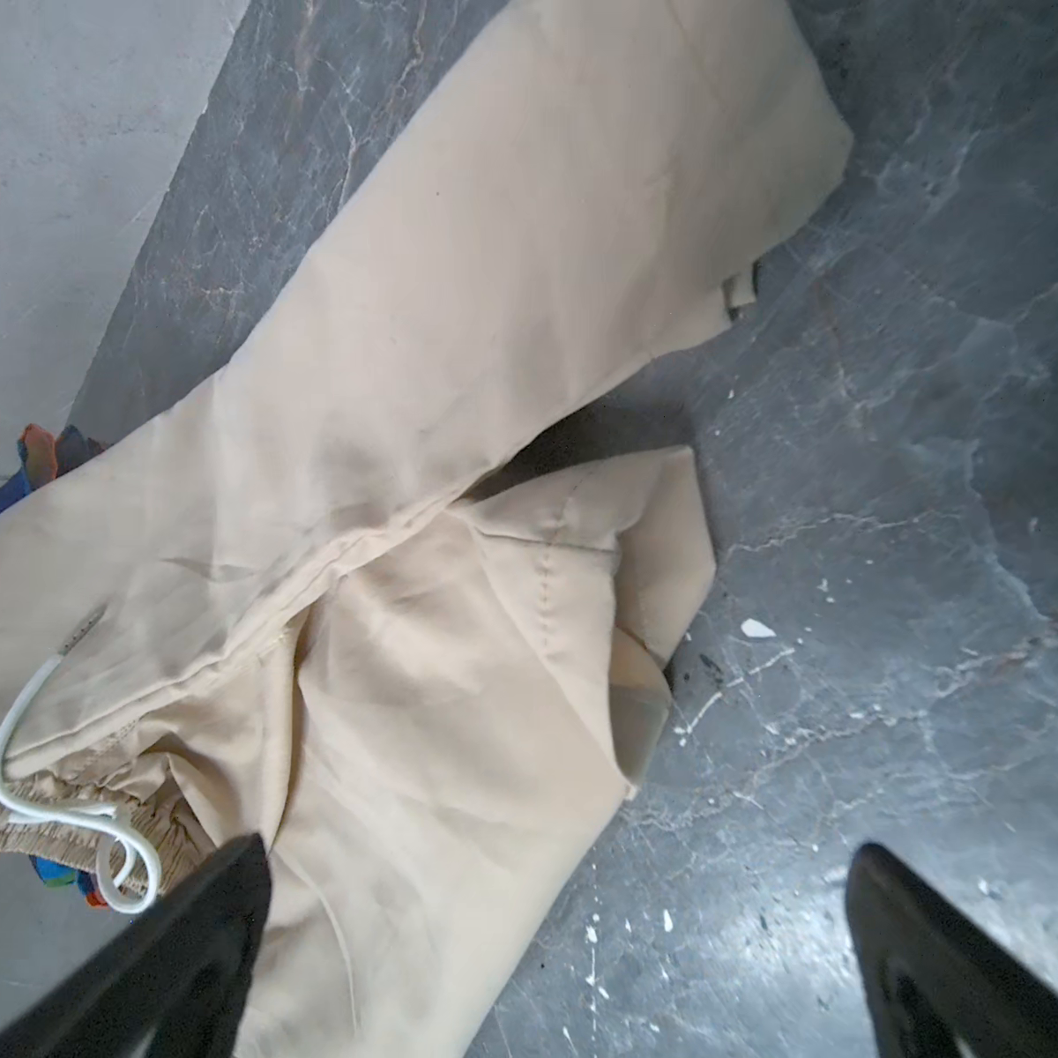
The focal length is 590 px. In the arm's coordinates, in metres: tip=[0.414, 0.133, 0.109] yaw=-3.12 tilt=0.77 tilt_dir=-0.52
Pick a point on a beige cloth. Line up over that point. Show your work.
Beige cloth: at (361, 674)
Spot straight below the gripper: (768, 689)
Error right in the image: about -0.162 m
Error up in the image: about -0.022 m (measured in the arm's xy plane; from this camera angle, the point appears above the landing spot)
Image right, in the arm's axes = (cos(yaw), sin(yaw)) = (cos(-3.12), sin(-3.12)) = (-1.000, -0.022)
Image up, in the arm's axes = (-sin(yaw), cos(yaw)) = (0.022, -1.000)
Move = error right * image right + error up * image up = -0.162 * (-1.000, -0.022) + (-0.022) * (0.022, -1.000) = (0.162, 0.026) m
Target = tip + move = (0.414, 0.133) + (0.162, 0.026) = (0.576, 0.159) m
Distance to move = sqrt(0.162^2 + 0.026^2) = 0.164 m
Lined up already (within 0.02 m)? 0.164 >= 0.02, so no
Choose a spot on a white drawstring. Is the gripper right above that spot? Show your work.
White drawstring: at (78, 813)
Spot straight below the gripper: (768, 689)
Error right in the image: about -0.276 m
Error up in the image: about -0.087 m
Image right, in the arm's axes = (cos(yaw), sin(yaw)) = (cos(-3.12), sin(-3.12)) = (-1.000, -0.022)
Image up, in the arm's axes = (-sin(yaw), cos(yaw)) = (0.022, -1.000)
Move = error right * image right + error up * image up = -0.276 * (-1.000, -0.022) + (-0.087) * (0.022, -1.000) = (0.274, 0.093) m
Target = tip + move = (0.414, 0.133) + (0.274, 0.093) = (0.688, 0.226) m
Distance to move = sqrt(0.274^2 + 0.093^2) = 0.289 m
Lined up (within 0.02 m)? 0.289 >= 0.02, so no
